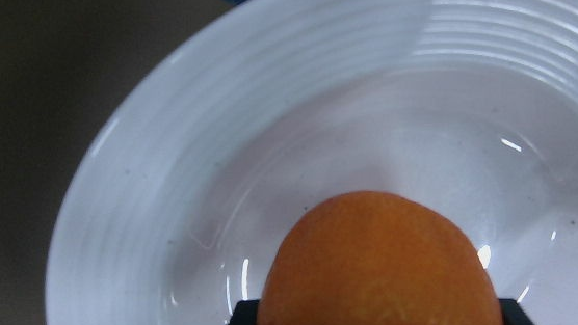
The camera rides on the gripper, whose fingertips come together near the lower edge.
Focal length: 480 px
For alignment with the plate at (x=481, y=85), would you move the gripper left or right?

Right

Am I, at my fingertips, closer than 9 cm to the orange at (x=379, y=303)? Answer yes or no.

Yes

